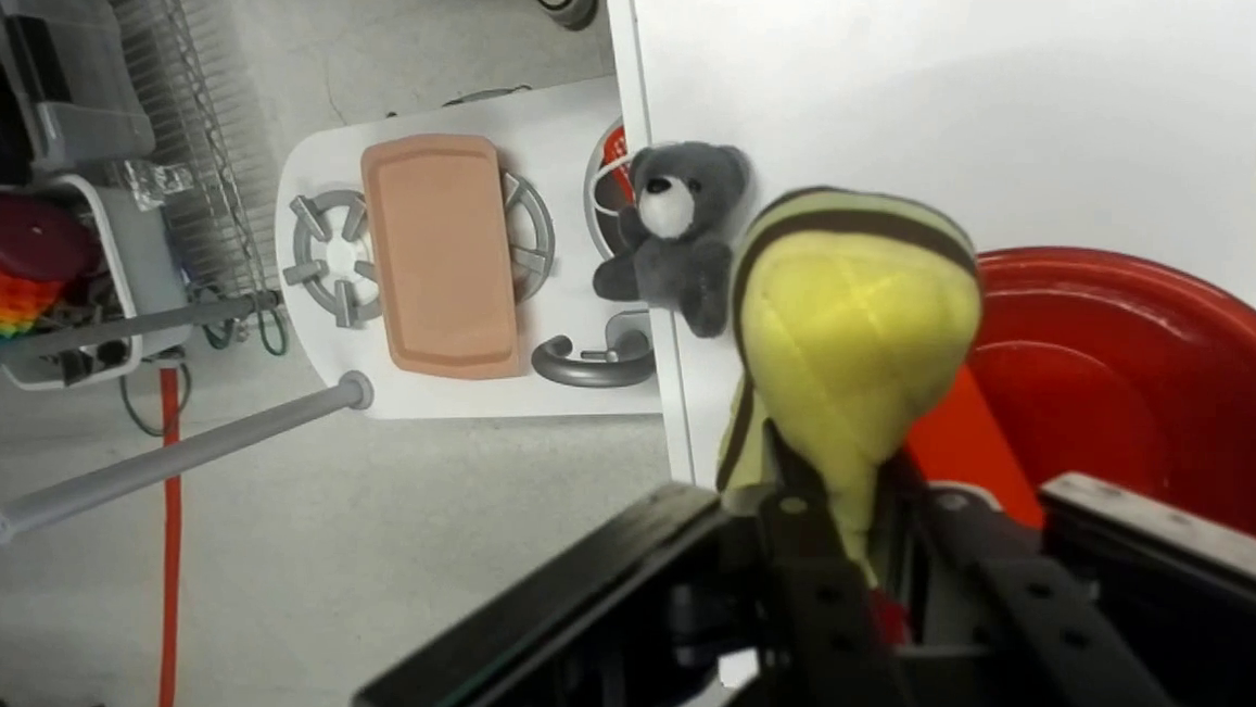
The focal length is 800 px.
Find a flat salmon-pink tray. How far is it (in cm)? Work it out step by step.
Pixel: (440, 261)
Endpoints: (426, 135), (456, 378)
Apparent size = √((456 - 426)² + (378 - 135)²) = 245 px
Real size ≈ 22.0 cm
Depth = focal length × real size / apparent size = 800 × 22.0 / 245 = 71.8 cm
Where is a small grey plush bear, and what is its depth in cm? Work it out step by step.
Pixel: (677, 227)
Endpoints: (658, 305), (686, 143)
Apparent size = √((686 - 658)² + (305 - 143)²) = 164 px
Real size ≈ 5.5 cm
Depth = focal length × real size / apparent size = 800 × 5.5 / 164 = 26.8 cm
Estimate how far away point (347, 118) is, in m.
1.260
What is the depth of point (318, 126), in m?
1.280
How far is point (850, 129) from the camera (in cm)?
26.7
